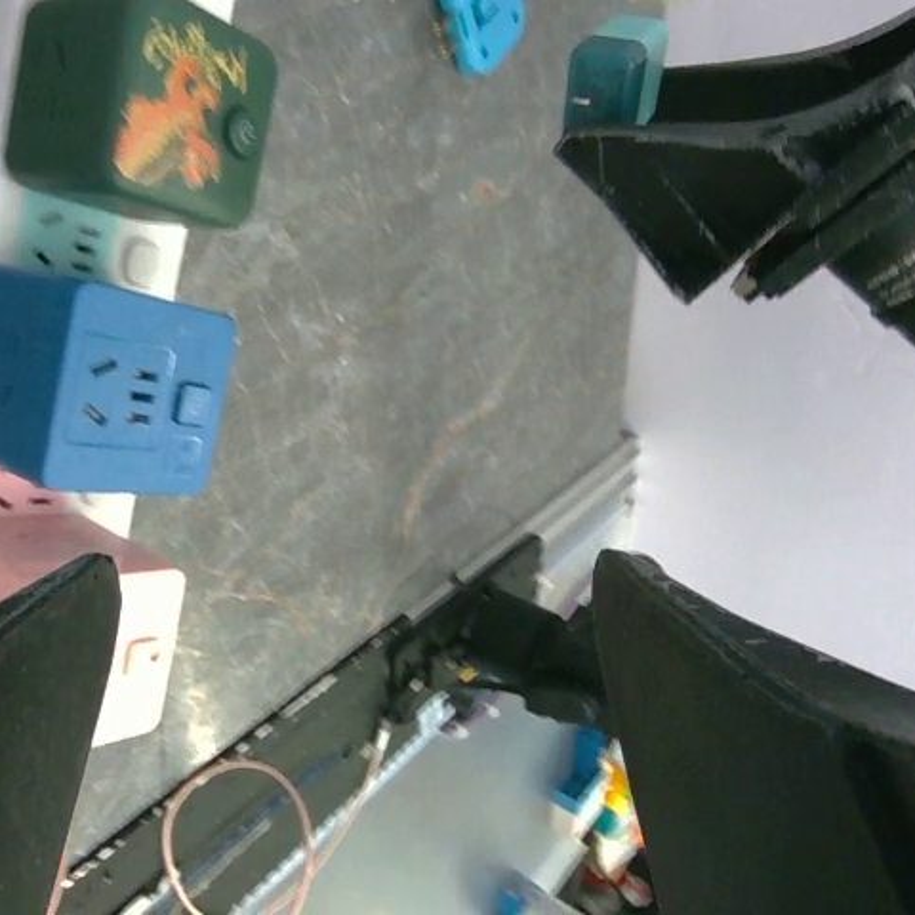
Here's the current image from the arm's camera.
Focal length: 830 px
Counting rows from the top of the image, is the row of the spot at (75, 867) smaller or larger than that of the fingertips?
larger
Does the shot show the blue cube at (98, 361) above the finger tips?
yes
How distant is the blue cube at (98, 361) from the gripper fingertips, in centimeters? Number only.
11.6
